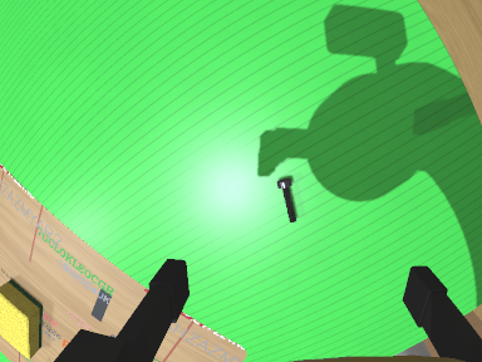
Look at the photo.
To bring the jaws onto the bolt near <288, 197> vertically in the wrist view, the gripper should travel 0.003 m up.
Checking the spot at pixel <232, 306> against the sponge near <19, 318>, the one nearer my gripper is the spot at pixel <232, 306>.
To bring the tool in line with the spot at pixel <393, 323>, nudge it right.
